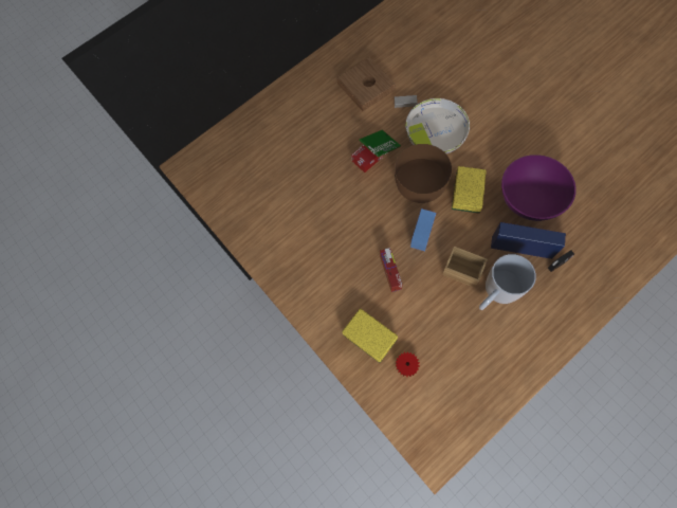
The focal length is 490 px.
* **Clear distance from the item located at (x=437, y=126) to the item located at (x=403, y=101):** 1.3 cm
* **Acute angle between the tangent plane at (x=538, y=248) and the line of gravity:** 0°
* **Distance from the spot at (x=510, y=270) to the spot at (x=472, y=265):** 7.4 cm
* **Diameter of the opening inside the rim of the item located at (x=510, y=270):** 7.4 cm
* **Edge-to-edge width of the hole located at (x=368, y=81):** 3.1 cm
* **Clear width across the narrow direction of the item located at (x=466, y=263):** 4.3 cm
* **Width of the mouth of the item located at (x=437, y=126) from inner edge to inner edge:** 13.7 cm
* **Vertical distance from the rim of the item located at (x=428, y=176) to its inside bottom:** 5.1 cm
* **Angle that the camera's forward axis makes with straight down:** 21°
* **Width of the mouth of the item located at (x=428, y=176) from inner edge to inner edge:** 11.8 cm
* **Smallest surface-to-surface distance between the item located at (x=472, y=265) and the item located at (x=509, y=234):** 4.2 cm
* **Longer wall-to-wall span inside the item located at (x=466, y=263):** 6.2 cm
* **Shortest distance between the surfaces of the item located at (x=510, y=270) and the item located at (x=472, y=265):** 1.2 cm
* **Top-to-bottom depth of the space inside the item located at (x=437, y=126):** 2.2 cm
